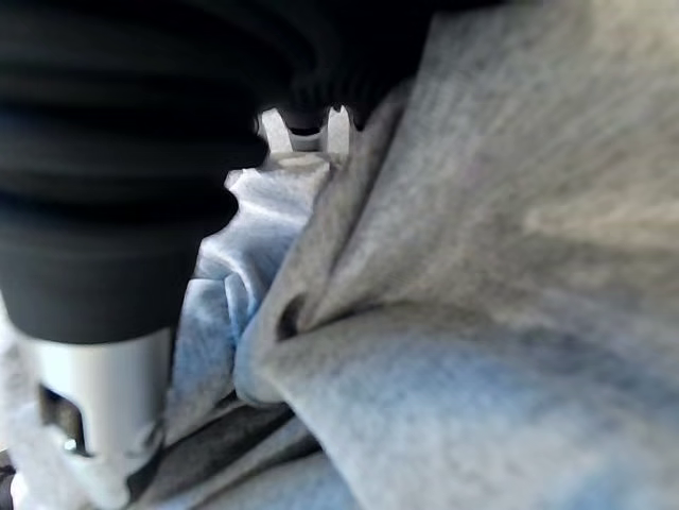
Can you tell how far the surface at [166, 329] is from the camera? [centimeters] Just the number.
6.7
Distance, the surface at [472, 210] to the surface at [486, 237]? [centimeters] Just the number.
0.6
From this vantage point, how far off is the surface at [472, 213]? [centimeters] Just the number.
6.2
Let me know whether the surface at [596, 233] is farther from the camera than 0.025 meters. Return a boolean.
true
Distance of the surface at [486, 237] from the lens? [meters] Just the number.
0.063
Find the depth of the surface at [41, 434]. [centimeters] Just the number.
7.8
